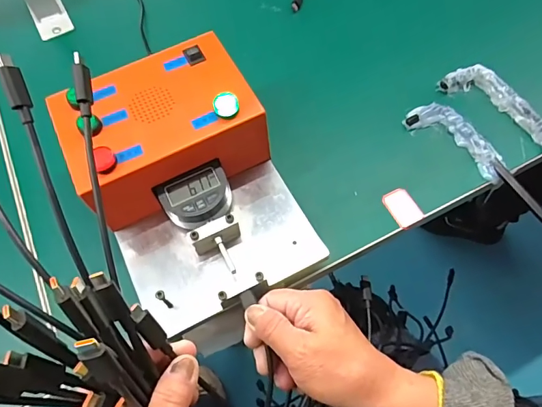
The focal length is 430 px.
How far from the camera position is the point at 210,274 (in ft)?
1.115

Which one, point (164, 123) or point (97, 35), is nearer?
point (164, 123)

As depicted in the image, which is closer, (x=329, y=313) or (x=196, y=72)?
(x=329, y=313)

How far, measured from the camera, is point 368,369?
26.1cm

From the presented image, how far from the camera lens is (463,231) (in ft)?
3.656

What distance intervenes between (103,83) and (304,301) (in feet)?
0.776

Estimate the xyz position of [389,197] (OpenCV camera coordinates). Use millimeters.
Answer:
(107, -5, 386)

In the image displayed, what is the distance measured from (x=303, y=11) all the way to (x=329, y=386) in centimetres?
42.5

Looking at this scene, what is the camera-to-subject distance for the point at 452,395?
262 millimetres

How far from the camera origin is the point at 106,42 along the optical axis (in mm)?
508

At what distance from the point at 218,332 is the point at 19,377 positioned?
17.6cm

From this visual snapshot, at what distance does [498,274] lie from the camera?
1.236 m

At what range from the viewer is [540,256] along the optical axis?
45.14 inches

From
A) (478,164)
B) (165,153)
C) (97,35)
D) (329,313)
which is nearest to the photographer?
(329,313)

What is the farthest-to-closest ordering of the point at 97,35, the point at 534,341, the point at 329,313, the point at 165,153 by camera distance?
the point at 534,341 > the point at 97,35 > the point at 165,153 > the point at 329,313

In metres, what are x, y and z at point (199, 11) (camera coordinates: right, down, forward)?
(-0.088, -0.237, 0.526)

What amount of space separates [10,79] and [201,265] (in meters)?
0.190

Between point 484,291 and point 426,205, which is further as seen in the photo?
point 484,291

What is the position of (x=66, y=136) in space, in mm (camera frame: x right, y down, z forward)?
(-157, -52, 329)

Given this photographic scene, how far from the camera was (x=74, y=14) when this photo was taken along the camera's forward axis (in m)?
0.537

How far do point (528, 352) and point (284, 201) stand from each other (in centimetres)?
120.4

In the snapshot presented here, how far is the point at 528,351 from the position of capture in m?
1.225

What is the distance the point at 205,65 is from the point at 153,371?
0.242 meters
